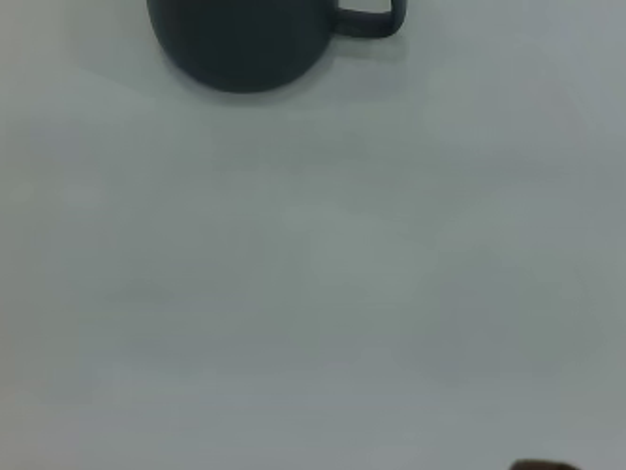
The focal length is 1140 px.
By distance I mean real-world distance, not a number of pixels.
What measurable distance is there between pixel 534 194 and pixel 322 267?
0.360 feet

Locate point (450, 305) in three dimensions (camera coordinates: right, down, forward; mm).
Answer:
(63, 32, 521)

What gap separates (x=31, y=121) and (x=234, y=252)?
0.128 m

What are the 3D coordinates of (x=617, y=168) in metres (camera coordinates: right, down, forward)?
(0.148, -0.033, 0.558)

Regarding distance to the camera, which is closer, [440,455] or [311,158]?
[440,455]

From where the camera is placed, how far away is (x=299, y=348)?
20.11 inches

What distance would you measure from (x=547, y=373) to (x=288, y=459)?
120 mm

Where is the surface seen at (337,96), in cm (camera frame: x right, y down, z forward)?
(1.2, -7.0, 57.9)

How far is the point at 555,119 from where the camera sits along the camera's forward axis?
1.878 feet

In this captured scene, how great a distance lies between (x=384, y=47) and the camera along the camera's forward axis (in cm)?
59.5

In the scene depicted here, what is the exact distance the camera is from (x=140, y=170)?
558 millimetres

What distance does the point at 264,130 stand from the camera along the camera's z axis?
22.43 inches

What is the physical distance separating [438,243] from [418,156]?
0.162 feet

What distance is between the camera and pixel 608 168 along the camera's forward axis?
55.8 cm

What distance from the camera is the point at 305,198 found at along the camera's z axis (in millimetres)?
550

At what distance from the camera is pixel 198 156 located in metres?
0.562

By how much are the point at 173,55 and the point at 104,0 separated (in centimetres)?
5.9

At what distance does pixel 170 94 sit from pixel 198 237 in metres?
0.085

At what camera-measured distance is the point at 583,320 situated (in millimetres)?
518

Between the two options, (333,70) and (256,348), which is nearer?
(256,348)

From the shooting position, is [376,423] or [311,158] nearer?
[376,423]
